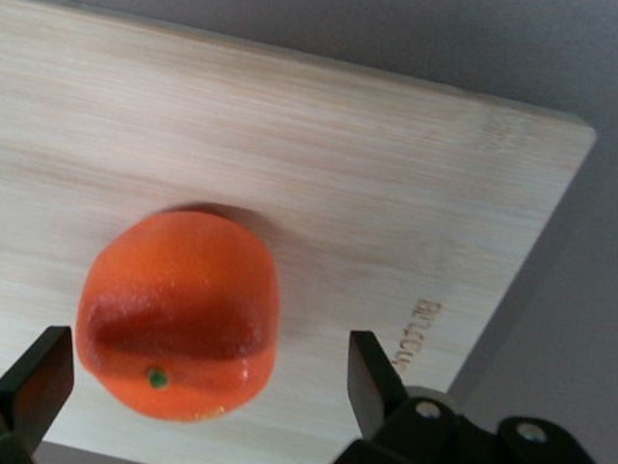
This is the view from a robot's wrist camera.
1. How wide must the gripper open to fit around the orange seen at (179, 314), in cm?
I'd estimate 6.8 cm.
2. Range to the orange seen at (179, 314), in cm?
14.5 cm.
